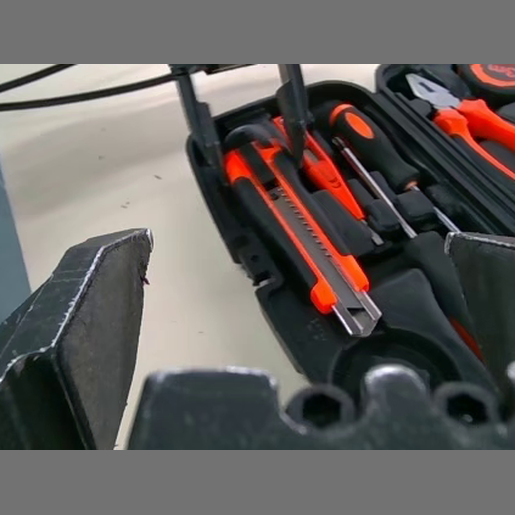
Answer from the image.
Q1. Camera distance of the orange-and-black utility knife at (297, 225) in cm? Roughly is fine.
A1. 26 cm

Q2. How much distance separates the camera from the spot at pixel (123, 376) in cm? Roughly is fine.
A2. 8 cm

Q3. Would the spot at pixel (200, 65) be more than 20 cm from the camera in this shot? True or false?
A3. true

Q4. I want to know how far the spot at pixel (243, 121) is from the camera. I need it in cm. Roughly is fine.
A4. 33 cm

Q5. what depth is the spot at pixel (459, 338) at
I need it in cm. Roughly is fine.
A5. 23 cm

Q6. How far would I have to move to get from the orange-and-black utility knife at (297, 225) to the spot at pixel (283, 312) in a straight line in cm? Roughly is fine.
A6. 5 cm

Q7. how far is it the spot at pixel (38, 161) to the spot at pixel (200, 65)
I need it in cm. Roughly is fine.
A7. 16 cm

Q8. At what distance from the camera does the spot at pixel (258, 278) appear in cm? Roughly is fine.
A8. 25 cm

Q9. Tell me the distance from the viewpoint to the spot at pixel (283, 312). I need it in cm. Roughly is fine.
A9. 24 cm

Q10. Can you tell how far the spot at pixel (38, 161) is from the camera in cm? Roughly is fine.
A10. 35 cm

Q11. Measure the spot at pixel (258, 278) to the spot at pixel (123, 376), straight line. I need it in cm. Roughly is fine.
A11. 17 cm

